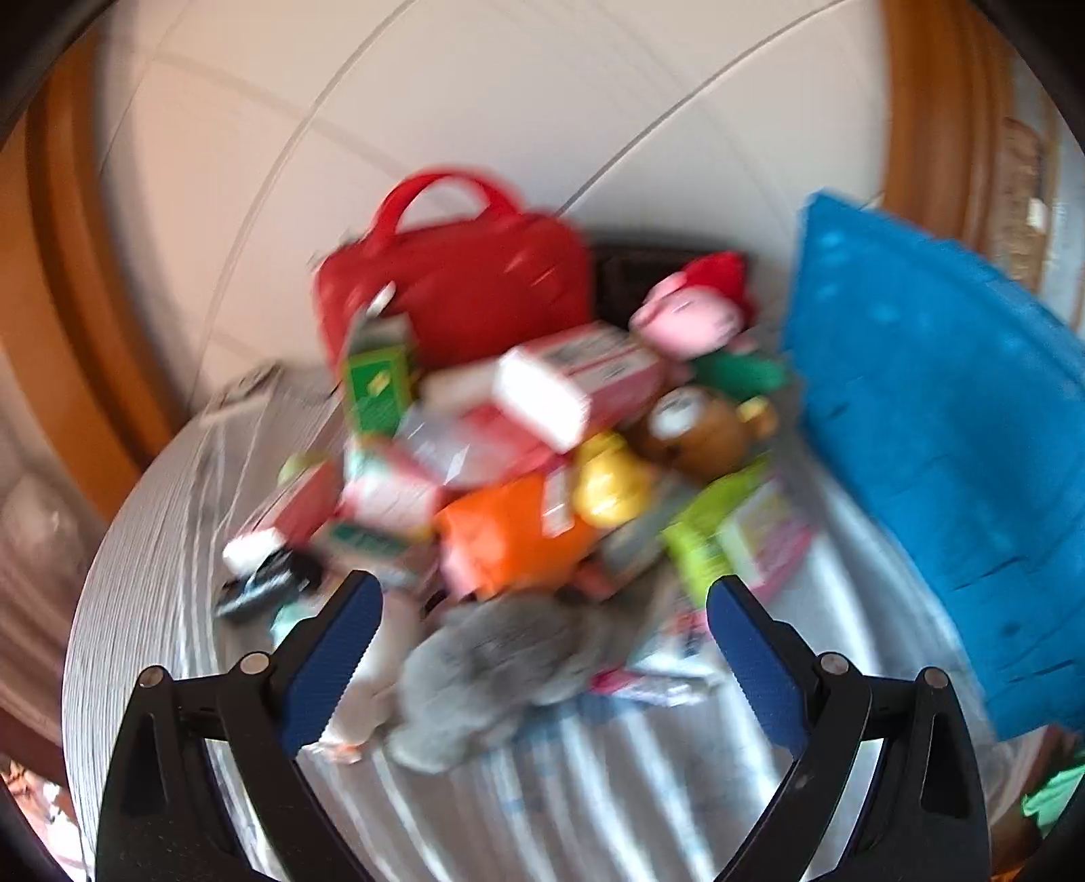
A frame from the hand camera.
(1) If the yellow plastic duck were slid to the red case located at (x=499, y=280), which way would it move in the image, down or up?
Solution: Up
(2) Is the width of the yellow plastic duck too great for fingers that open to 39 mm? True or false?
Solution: True
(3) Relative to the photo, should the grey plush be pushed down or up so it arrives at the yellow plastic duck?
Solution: Up
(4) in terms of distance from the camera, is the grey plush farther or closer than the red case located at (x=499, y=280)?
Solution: Closer
